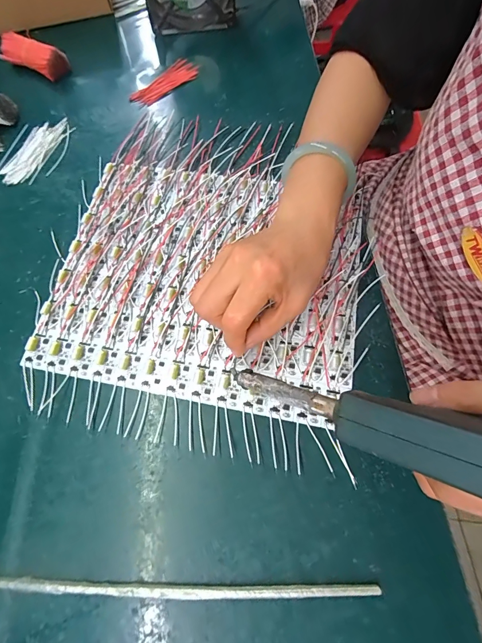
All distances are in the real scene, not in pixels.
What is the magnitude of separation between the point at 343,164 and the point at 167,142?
0.211 m

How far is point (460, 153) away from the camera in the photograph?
21.2cm

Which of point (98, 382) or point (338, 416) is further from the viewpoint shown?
point (98, 382)

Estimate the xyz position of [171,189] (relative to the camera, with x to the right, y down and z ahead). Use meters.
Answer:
(-0.078, -0.148, 0.356)

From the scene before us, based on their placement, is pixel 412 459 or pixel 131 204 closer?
pixel 412 459

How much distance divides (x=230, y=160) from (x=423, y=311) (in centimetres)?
26.0

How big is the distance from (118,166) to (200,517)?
357mm

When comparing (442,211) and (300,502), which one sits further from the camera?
(300,502)

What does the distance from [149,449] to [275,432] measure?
4.01 inches

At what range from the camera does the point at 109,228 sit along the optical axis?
1.114 ft

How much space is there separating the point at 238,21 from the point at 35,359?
1.702 ft

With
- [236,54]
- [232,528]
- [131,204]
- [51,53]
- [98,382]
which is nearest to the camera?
[232,528]

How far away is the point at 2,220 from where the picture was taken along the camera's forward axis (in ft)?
1.146

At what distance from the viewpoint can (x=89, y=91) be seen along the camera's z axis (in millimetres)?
407

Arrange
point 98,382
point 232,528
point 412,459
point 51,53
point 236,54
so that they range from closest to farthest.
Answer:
1. point 412,459
2. point 232,528
3. point 98,382
4. point 51,53
5. point 236,54

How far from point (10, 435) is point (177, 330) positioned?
161mm

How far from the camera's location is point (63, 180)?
1.201ft

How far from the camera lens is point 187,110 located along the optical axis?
393mm

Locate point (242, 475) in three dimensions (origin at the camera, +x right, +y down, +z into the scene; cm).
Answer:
(-0.1, 11.7, 27.1)

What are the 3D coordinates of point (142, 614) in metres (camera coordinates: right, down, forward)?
(-0.069, 0.197, 0.244)

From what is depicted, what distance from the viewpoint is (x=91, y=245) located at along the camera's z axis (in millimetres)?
331

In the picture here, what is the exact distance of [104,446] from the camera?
277 mm

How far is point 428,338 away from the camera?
1.176ft
